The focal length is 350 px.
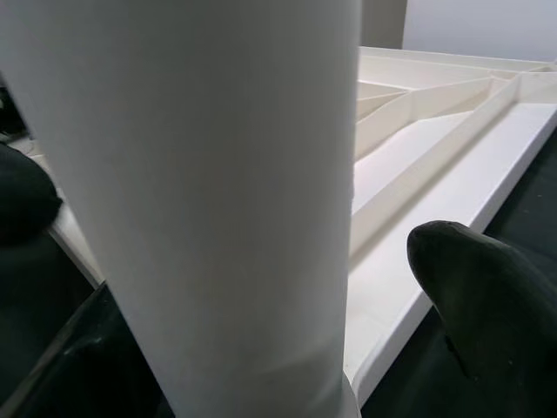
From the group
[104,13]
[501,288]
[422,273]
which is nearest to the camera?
[104,13]

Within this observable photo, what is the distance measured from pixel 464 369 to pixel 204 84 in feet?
0.27

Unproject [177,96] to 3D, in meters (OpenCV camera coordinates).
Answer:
(-0.014, -0.015, 0.050)

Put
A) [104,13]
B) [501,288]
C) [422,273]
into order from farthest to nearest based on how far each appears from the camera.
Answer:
[422,273] > [501,288] > [104,13]

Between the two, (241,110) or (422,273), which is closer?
(241,110)

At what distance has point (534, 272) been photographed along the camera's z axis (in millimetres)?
66

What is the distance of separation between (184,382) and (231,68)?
0.173 feet

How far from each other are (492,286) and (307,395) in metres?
0.04

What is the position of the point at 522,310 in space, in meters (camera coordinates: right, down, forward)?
(0.042, 0.018, 0.061)

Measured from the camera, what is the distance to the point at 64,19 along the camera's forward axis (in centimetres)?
4.5

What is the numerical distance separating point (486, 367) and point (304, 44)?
0.226 ft

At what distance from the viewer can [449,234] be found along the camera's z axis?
8.2 cm

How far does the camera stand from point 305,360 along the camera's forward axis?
0.06m

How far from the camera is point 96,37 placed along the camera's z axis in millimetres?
46

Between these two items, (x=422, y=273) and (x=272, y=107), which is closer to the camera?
(x=272, y=107)

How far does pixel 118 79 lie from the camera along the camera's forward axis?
4.8 centimetres

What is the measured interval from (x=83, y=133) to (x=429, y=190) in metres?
0.25

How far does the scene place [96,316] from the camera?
62 millimetres

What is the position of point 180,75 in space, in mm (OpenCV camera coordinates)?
(-14, -18, 49)

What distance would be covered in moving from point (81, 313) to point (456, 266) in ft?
0.25

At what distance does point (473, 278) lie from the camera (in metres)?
0.07

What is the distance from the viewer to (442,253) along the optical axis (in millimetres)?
84

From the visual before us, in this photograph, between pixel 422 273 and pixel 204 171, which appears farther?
pixel 422 273
